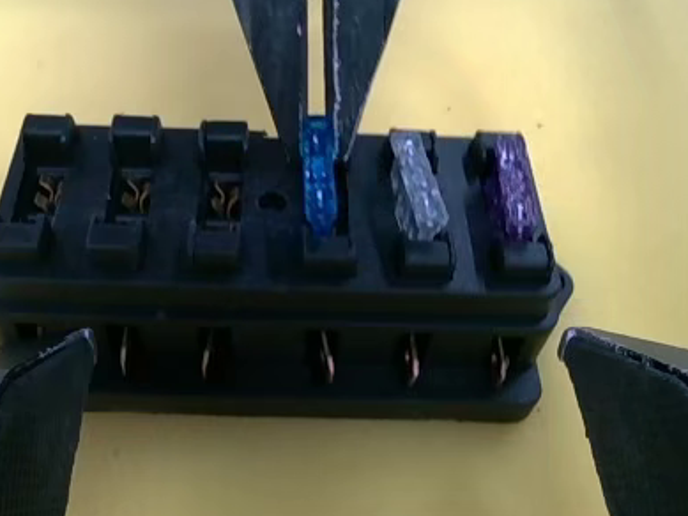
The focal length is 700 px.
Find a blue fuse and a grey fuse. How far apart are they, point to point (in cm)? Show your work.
Blue fuse: pixel (317, 144), depth ≈ 10.7 cm
Grey fuse: pixel (418, 202), depth ≈ 10.4 cm
Gap across the image ≈ 1.8 cm
Depth gap = 10.7 - 10.4 = 0.3 cm
Total distance = √(gap across the image² + depth gap²) = √(1.8² + 0.3²) = 1.8 cm
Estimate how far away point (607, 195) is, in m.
0.148
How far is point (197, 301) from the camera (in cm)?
10.7
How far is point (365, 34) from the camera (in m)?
0.101
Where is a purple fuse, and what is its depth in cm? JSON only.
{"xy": [508, 184], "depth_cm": 10.8}
